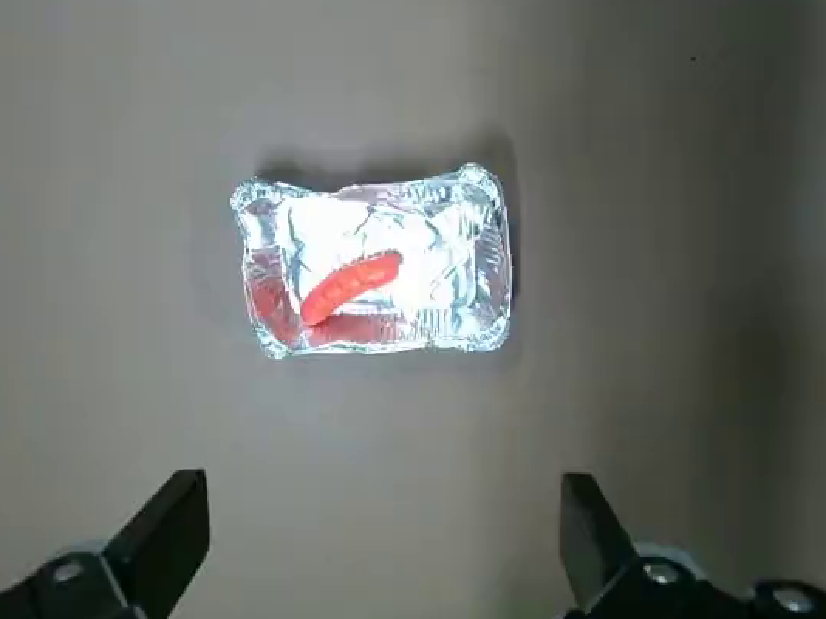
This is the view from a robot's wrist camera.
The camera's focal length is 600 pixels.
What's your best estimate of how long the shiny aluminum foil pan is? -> ~22.9cm.
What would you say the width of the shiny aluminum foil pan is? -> ~14.6cm.
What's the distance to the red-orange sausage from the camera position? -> ~53.2cm.
